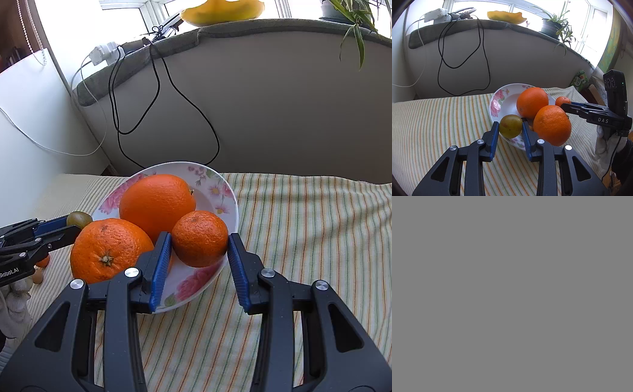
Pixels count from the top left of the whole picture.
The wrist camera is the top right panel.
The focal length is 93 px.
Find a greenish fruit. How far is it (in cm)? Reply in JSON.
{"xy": [510, 126], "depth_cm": 11.1}
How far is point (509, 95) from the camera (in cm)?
22.3
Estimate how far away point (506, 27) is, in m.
0.280
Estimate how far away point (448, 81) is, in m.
0.349
